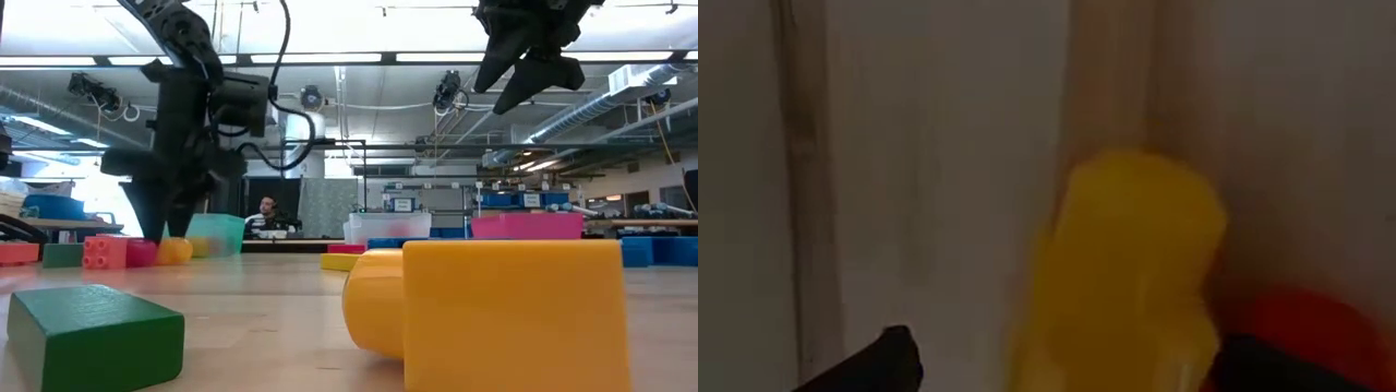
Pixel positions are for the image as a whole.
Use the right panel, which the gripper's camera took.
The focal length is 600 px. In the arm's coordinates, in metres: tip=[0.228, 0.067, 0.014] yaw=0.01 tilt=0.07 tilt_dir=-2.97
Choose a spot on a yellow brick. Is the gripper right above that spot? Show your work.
Yellow brick: pixel (1108, 315)
Spot straight below the gripper: (1078, 360)
Offset right in the image ≈ 0.004 m
Offset up in the image ≈ 0.013 m
Image right, in the arm's axes = (cos(yaw), sin(yaw)) = (cos(0.01), sin(0.01)) = (1.000, 0.010)
Image up, in the arm's axes = (-sin(yaw), cos(yaw)) = (-0.010, 1.000)
Move = offset right × image right + offset up × image up = 0.004 × (1.000, 0.010) + 0.013 × (-0.010, 1.000) = (0.004, 0.013) m
Goal = tip + move = (0.228, 0.067) + (0.004, 0.013) = (0.232, 0.080) m
Length of the move = √(0.004² + 0.013²) = 0.014 m
Lined up (within 0.02 m)? 0.014 < 0.02, so yes
